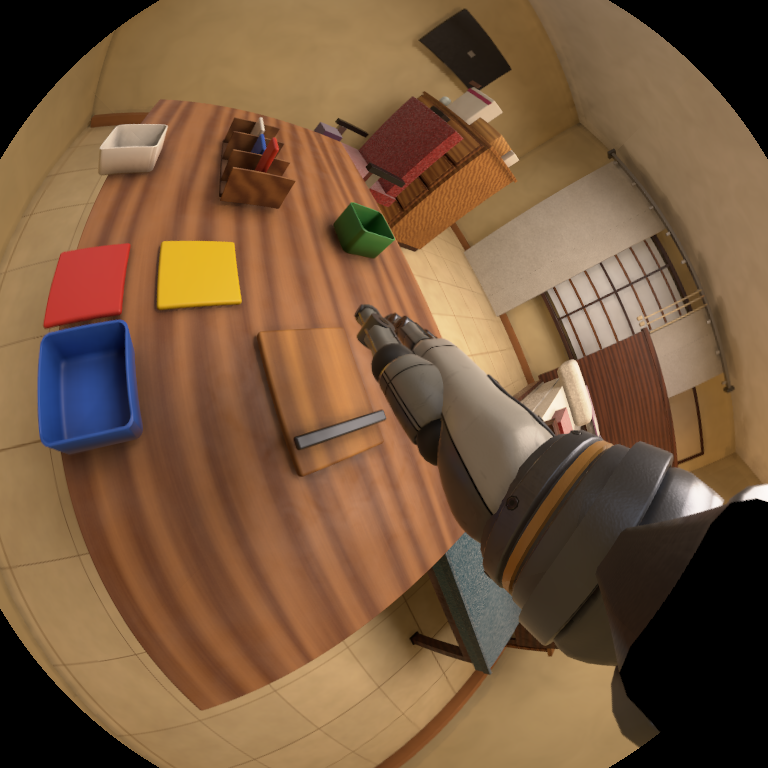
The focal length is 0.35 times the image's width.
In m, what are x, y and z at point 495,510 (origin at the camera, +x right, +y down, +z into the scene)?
(0.031, 0.036, 0.065)

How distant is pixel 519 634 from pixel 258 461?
1.944 m

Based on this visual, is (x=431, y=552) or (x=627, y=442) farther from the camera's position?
(x=627, y=442)

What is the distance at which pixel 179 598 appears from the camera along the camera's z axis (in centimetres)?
12.8

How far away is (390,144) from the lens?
4.280 ft

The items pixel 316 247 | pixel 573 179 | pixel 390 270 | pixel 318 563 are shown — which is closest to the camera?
pixel 318 563

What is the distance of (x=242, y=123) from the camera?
279 millimetres

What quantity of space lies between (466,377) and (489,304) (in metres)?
3.799

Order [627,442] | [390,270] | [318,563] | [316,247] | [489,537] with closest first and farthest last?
[489,537] → [318,563] → [316,247] → [390,270] → [627,442]

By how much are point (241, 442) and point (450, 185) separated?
2.185m

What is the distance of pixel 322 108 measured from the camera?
1.553 meters

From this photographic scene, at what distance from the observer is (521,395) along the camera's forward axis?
2.018 m

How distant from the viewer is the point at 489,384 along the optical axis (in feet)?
0.330

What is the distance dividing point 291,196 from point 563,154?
450.6 centimetres

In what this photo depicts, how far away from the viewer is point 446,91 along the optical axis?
156.3 centimetres

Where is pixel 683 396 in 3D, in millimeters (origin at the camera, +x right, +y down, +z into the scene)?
(3749, 156, 1826)

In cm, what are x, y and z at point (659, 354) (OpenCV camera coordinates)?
(320.7, -34.3, 192.2)

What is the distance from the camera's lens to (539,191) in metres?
2.719

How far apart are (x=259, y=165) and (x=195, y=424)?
36.7 centimetres

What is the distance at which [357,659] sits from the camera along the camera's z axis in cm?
80.4

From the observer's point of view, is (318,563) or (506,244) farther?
(506,244)

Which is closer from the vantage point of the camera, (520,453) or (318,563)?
(520,453)

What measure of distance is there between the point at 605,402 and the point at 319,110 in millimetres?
4161
